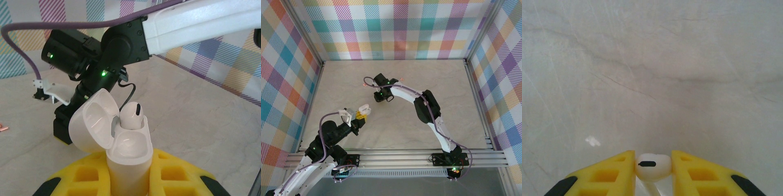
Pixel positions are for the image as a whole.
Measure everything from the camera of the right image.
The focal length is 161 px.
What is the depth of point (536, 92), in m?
0.131
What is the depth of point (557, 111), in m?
0.128
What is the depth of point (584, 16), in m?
0.118
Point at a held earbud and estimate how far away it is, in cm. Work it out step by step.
Location: (652, 167)
Edge pixels: (636, 174), (670, 174)
Span in pixels = 670 − 636 = 34 px
True span ≈ 1.6 cm
Depth = focal length × true span ÷ span in pixels = 161 × 1.6 ÷ 34 = 7.6 cm
